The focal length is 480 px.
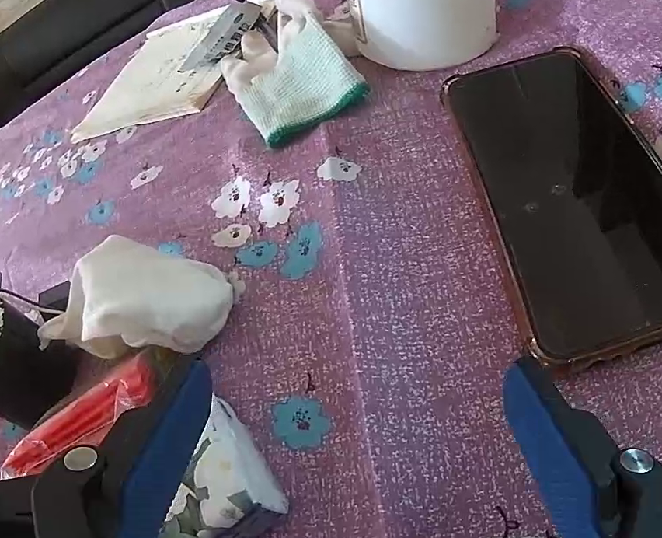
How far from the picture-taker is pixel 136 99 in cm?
39.3

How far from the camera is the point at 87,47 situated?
1.283m

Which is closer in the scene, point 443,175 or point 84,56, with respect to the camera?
point 443,175

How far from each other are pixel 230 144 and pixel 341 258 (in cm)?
13.2

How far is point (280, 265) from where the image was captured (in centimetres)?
20.8

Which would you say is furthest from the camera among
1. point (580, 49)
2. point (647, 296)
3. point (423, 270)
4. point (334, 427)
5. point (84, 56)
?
point (84, 56)

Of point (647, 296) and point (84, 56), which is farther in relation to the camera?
point (84, 56)

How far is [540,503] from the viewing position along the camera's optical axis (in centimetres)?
11.6

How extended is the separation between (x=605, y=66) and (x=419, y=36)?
97 millimetres

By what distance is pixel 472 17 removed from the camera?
21.6cm

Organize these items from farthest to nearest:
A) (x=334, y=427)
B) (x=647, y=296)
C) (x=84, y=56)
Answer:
(x=84, y=56) → (x=334, y=427) → (x=647, y=296)

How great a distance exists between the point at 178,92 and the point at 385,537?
35.5cm

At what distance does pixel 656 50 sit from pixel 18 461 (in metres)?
0.329

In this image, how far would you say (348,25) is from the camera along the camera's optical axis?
0.244 metres

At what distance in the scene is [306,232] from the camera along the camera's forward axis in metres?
0.207

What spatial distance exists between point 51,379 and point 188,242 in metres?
0.104

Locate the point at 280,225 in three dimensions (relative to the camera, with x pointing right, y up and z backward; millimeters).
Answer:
(-23, 20, -219)

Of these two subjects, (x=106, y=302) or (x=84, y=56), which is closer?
(x=106, y=302)

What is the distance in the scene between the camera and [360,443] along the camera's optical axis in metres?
0.148

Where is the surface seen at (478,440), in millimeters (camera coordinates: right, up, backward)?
(44, -53, -135)

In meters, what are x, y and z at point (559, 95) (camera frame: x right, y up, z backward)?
(0.104, 0.078, -0.189)

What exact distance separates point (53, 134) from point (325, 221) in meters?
0.438

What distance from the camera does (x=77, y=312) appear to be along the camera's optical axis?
0.623ft
